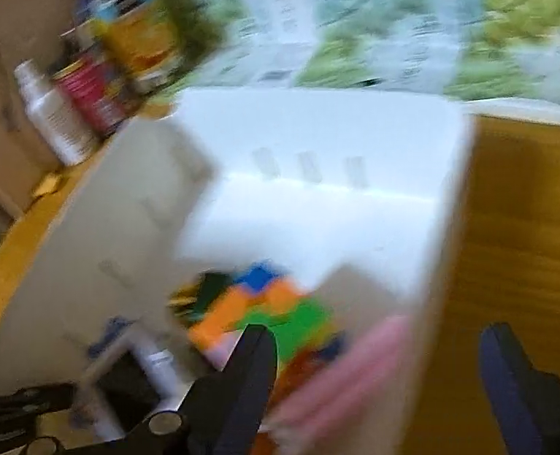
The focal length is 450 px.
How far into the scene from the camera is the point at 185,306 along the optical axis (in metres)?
0.273

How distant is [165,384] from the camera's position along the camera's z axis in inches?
8.47

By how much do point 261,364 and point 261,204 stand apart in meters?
0.253

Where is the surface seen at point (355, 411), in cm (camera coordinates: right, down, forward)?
(3.7, 9.8, 22.2)

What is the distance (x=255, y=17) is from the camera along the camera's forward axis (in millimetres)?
484

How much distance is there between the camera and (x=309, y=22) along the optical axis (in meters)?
0.455

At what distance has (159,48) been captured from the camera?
492mm

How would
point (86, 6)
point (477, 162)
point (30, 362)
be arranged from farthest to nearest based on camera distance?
point (86, 6) → point (477, 162) → point (30, 362)

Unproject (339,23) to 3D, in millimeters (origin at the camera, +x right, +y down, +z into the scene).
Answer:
(55, -216, 440)

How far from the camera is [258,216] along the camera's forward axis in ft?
1.133

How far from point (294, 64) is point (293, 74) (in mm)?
19

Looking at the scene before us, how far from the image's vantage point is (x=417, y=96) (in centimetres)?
23.5

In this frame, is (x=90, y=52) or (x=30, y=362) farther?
(x=90, y=52)

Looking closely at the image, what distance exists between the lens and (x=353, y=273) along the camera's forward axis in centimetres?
28.8

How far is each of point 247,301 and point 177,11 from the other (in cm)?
44.6

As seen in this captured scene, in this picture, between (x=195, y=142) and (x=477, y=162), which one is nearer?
(x=477, y=162)

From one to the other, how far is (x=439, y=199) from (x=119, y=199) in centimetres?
23.4

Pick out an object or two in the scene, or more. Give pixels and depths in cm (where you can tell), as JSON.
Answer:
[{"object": "cube", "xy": [269, 318]}, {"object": "pink hair roller", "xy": [352, 380], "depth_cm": 22.0}]
